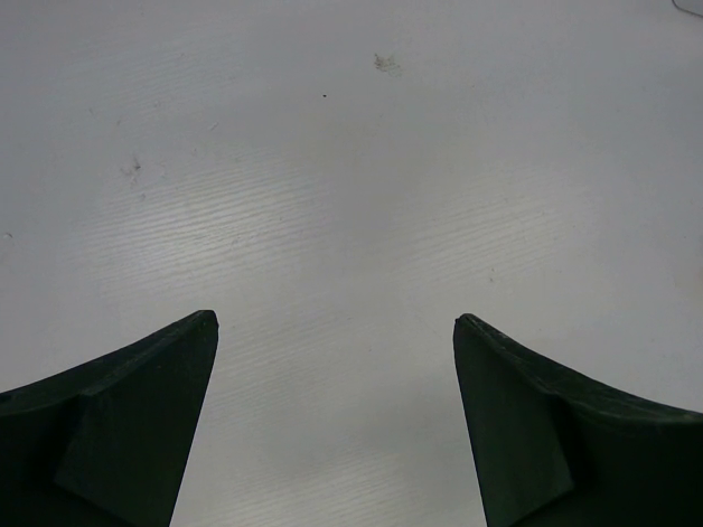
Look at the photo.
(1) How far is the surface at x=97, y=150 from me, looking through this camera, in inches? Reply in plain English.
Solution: The distance between the lens and the surface at x=97, y=150 is 11.9 in.
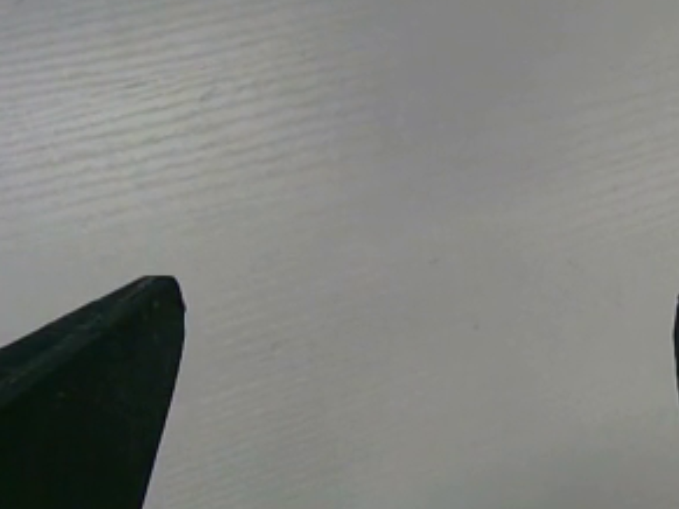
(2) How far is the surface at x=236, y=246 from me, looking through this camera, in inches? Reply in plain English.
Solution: The distance between the lens and the surface at x=236, y=246 is 12.3 in.
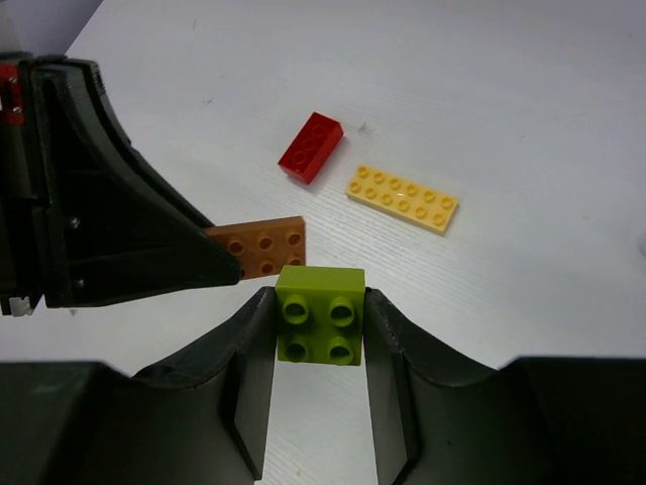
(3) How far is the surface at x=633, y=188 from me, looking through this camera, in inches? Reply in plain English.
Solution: The distance between the lens and the surface at x=633, y=188 is 12.0 in.
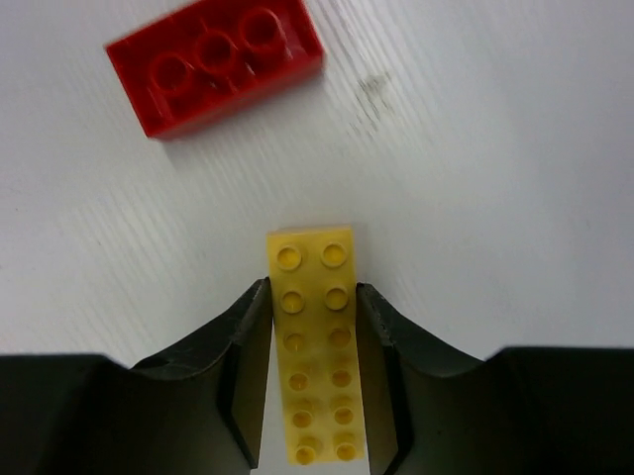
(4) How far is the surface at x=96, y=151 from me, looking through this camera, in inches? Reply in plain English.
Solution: The distance between the lens and the surface at x=96, y=151 is 5.9 in.
